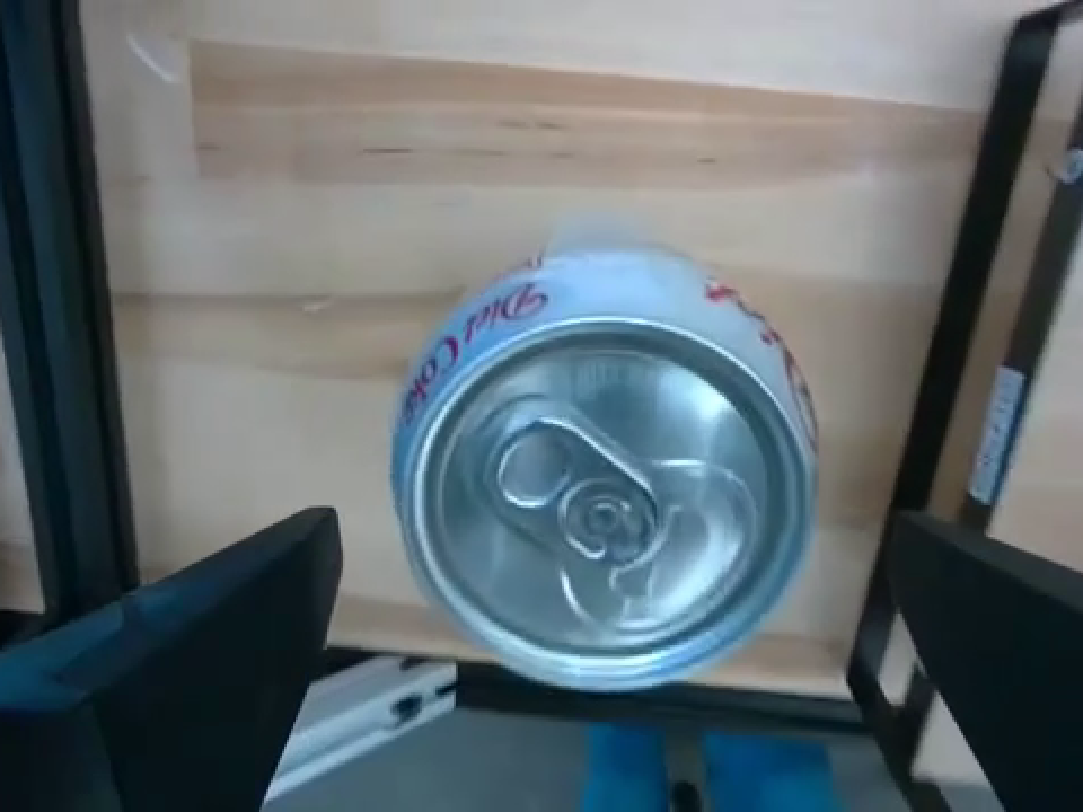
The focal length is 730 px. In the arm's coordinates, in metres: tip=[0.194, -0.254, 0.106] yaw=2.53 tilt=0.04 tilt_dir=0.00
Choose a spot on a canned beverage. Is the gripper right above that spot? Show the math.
Canned beverage: at (605, 425)
Where the gripper would land: (617, 539)
Gap right in the picture ~ -0.002 m
Gap up in the picture ~ 0.020 m
Picture right, in the arm's axes = (cos(yaw), sin(yaw)) = (cos(2.53), sin(2.53)) = (-0.819, 0.574)
Picture up, in the arm's axes = (-sin(yaw), cos(yaw)) = (-0.574, -0.819)
Move = gap right * picture right + gap up * picture up = -0.002 * (-0.819, 0.574) + 0.020 * (-0.574, -0.819) = (-0.010, -0.018) m
Goal = tip + move = (0.194, -0.254) + (-0.010, -0.018) = (0.184, -0.272) m
Distance to move = sqrt((-0.010)**2 + (-0.018)**2) = 0.021 m
Lined up (within 0.02 m)? 0.021 >= 0.02, so no
